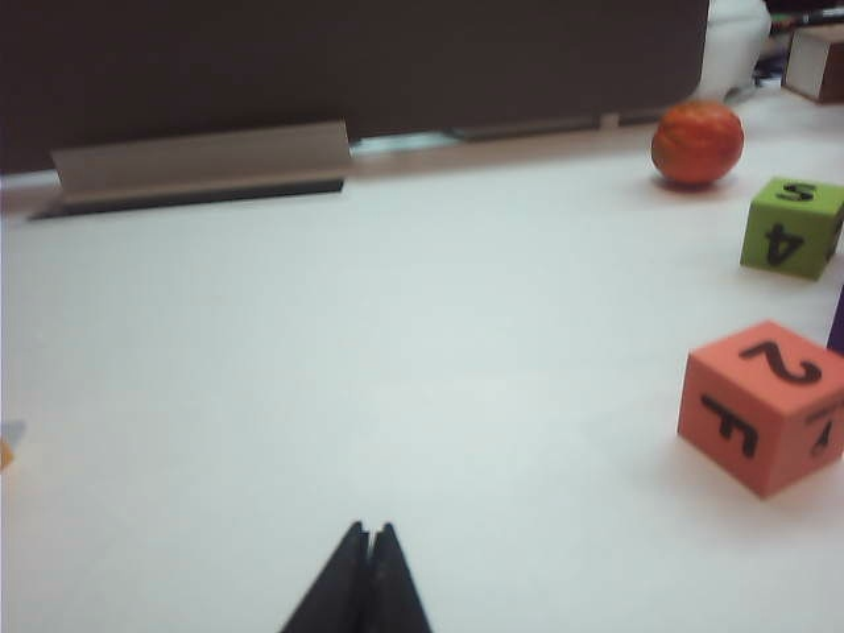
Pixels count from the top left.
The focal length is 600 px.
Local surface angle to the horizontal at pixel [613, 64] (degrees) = 84
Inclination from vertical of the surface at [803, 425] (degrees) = 0
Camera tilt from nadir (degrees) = 58
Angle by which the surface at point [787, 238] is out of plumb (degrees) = 2
